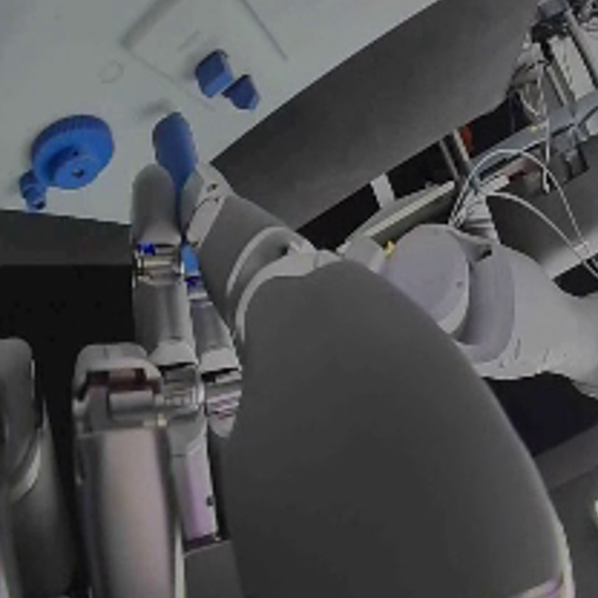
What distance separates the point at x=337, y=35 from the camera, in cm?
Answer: 28 cm
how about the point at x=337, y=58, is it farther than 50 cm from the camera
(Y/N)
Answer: N
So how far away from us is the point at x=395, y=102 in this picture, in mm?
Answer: 455 mm
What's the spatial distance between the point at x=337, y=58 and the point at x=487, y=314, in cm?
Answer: 23 cm
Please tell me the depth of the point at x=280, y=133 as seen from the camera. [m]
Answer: 0.40 m
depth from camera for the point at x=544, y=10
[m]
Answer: 1.18 m
